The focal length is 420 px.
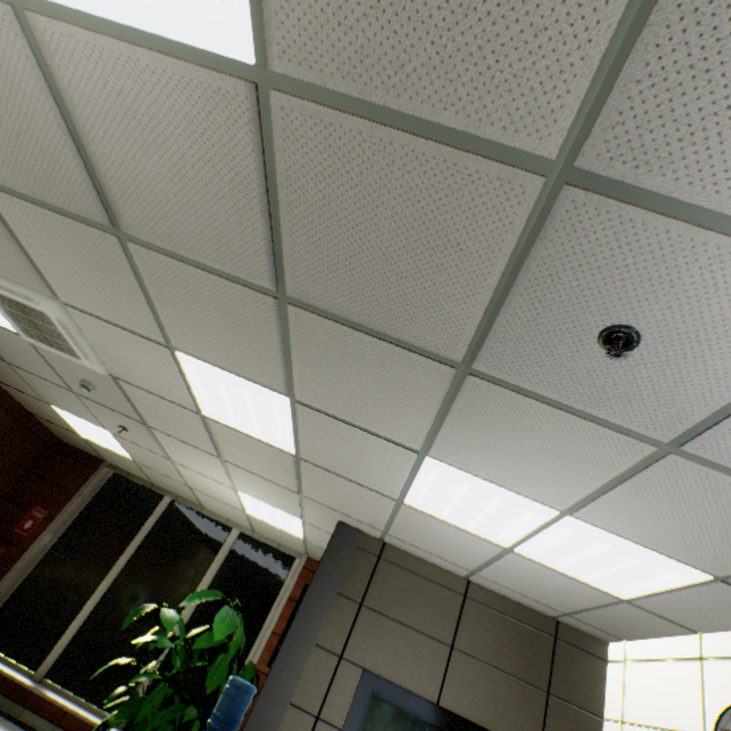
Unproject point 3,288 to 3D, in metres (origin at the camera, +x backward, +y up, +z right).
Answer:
(-3.49, 0.61, -2.88)

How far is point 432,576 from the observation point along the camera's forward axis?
4.53 metres

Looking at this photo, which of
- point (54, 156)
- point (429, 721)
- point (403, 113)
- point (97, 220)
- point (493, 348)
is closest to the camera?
point (403, 113)

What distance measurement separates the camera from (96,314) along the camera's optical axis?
10.8 ft

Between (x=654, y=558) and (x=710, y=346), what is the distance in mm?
1909

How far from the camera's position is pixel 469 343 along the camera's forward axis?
1.95 m

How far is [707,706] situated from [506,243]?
381 centimetres

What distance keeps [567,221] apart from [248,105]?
3.80 ft

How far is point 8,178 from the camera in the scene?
2.43 metres

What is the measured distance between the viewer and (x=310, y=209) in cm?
175

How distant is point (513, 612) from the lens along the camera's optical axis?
172 inches

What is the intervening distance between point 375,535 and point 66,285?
3.70 metres

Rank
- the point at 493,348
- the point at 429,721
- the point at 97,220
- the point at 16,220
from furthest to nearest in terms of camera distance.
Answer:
the point at 429,721, the point at 16,220, the point at 97,220, the point at 493,348

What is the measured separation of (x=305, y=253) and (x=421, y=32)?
962 millimetres

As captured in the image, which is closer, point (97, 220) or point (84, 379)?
point (97, 220)

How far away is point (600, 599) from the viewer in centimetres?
351

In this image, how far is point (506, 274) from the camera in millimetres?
1611

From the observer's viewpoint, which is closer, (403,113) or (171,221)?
(403,113)

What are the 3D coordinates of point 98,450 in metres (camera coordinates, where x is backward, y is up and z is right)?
(-7.26, -1.46, -4.51)

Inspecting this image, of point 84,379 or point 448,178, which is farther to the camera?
point 84,379

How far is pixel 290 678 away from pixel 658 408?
3973mm

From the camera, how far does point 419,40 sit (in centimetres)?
118

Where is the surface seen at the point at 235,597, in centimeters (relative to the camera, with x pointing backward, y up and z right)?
(-610, -339, -189)
